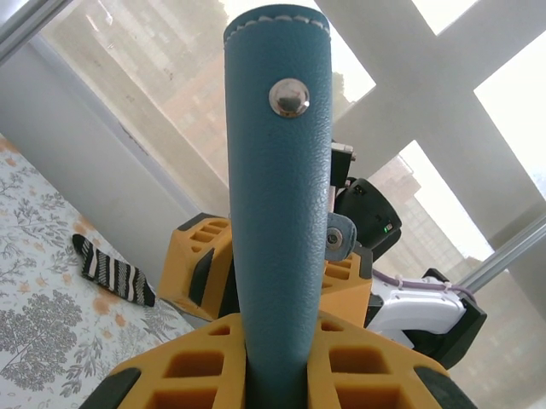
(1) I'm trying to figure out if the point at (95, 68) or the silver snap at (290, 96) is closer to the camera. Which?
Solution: The silver snap at (290, 96)
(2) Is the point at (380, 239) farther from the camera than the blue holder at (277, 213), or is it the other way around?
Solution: The point at (380, 239)
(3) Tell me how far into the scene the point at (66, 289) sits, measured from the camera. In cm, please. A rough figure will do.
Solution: Approx. 49 cm
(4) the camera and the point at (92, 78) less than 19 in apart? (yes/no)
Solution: No
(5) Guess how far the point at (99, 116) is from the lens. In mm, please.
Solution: Approx. 726 mm
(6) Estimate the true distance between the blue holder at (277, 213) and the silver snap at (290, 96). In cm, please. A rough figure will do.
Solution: Approx. 2 cm
